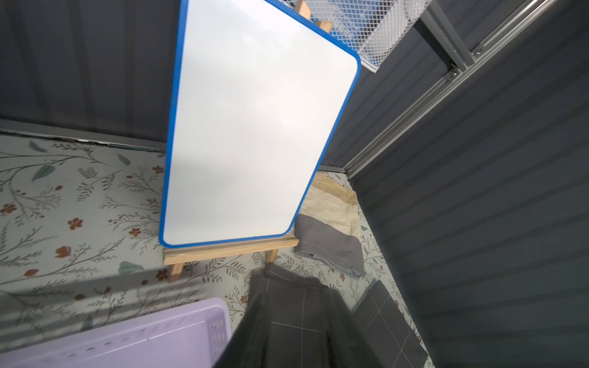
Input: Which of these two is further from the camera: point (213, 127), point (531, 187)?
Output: point (531, 187)
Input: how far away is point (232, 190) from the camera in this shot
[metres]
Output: 0.281
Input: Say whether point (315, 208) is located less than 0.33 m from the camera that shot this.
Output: no
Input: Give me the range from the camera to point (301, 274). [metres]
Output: 0.468
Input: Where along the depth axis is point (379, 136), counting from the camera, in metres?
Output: 0.725
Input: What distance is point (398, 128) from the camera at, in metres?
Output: 0.680
